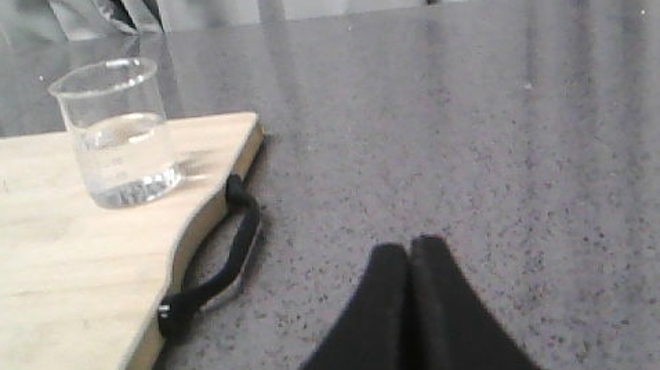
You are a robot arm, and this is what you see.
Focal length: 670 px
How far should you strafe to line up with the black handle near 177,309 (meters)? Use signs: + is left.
0.088
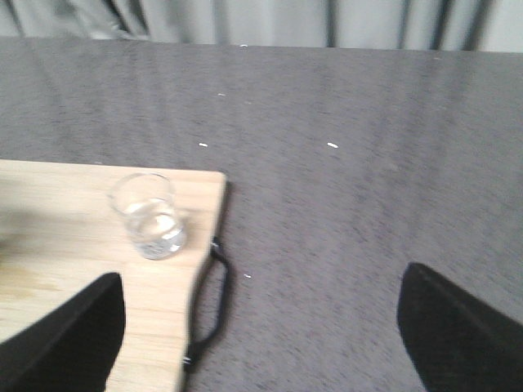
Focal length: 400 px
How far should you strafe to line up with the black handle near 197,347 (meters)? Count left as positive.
0.047
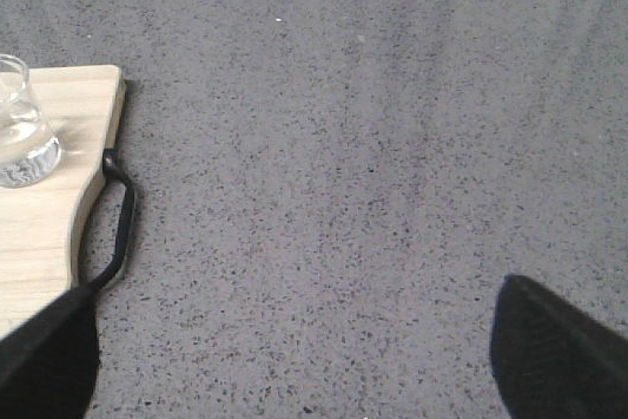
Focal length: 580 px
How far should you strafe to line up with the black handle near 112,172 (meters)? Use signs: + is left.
0.111
